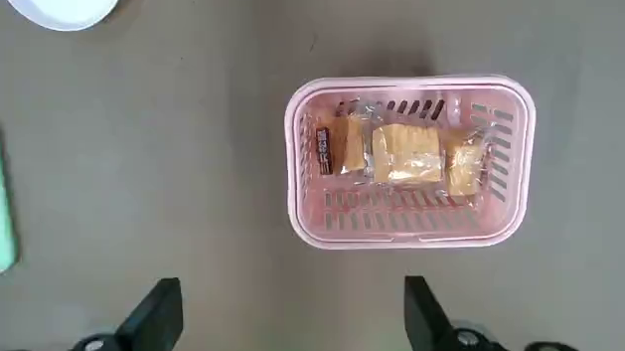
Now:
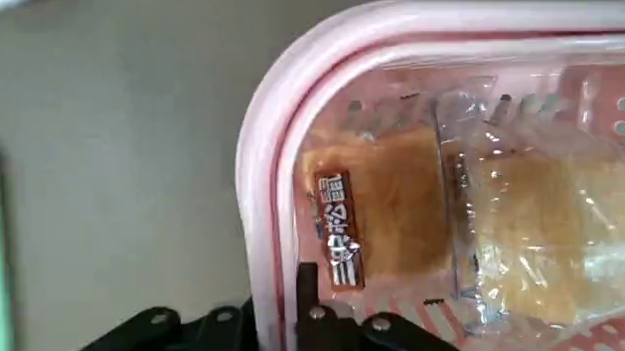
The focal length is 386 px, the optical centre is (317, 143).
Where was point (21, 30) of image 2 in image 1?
[96, 41]
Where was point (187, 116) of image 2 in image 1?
[202, 88]
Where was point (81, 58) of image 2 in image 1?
[135, 56]
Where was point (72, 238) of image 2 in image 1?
[132, 172]
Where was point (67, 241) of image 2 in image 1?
[128, 174]
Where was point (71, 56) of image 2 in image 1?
[128, 55]
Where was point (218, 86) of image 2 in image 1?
[220, 68]
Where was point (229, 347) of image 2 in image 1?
on the gripper
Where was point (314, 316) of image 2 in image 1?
on the gripper
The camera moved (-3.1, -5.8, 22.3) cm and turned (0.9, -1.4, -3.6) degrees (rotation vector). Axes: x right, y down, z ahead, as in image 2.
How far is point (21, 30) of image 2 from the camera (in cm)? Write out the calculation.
Match in image 1: (96, 41)
Lens distortion: small
Without the rotation = (96, 41) rotated by (-0.9, 1.4, 3.6) degrees = (116, 36)
Shift in x = 116 - 21 = 95 px
Pixels from centre = 116 - 317 = -201 px
Depth = (focal length × move right - pixels from centre × move ahead) / shift = (386 × (-3.1) - (-201) × 22.3) / 95 = (-1196.6 - (-4482.3)) / 95 = 3285.7 / 95 = 34.6 cm
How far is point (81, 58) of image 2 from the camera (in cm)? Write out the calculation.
Match in image 1: (135, 56)
Lens distortion: small
Without the rotation = (135, 56) rotated by (-0.9, 1.4, 3.6) degrees = (153, 52)
Shift in x = 153 - 81 = 72 px
Pixels from centre = 153 - 317 = -164 px
Depth = (focal length × move right - pixels from centre × move ahead) / shift = (386 × (-3.1) - (-164) × 22.3) / 72 = (-1196.6 - (-3657.2)) / 72 = 2460.6 / 72 = 34.2 cm
